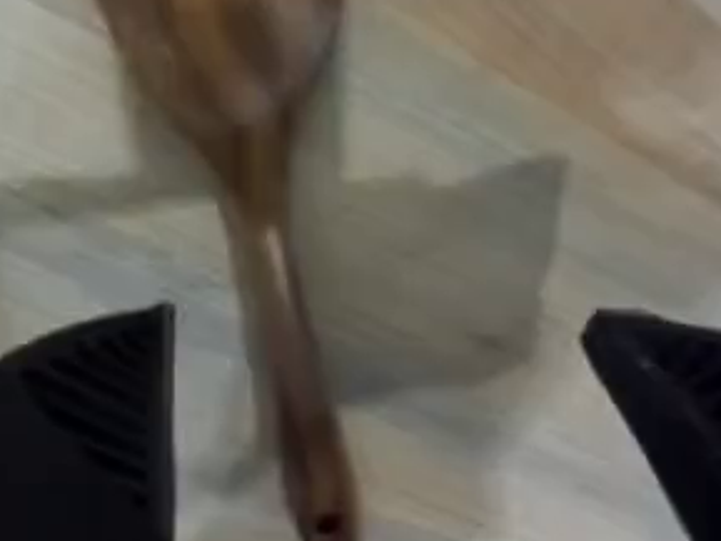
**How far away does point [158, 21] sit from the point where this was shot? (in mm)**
Estimated at 215mm.

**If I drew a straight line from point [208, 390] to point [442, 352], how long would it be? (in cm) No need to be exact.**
Around 8cm, point to point.

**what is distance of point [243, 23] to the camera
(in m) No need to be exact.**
Somewhere near 0.22m.

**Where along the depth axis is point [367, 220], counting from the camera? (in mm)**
281mm or so.

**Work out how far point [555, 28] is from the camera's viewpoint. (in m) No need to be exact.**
Roughly 0.28m from the viewpoint.

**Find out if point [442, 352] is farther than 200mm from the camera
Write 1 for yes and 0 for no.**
1

